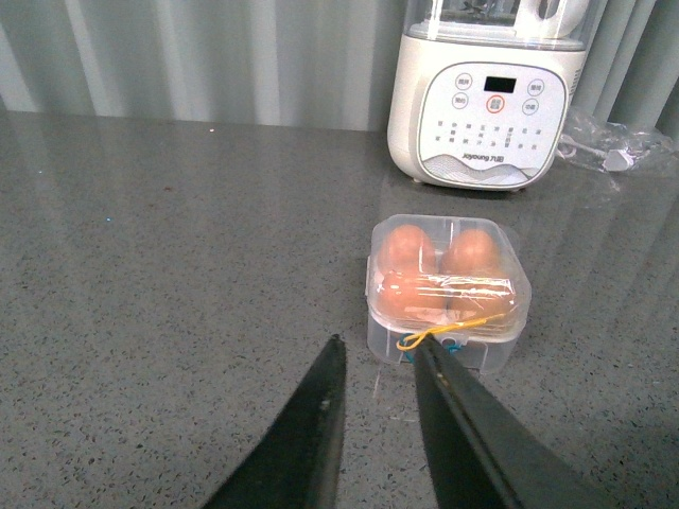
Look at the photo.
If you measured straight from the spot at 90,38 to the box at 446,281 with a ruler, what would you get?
71 cm
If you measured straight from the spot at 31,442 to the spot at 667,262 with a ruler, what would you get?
53 cm
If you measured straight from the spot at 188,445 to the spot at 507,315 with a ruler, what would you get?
19 cm
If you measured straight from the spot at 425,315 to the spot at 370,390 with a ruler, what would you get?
6 cm
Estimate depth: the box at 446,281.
26 cm
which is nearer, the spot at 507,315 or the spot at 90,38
The spot at 507,315
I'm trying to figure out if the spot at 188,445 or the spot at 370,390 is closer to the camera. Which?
The spot at 188,445
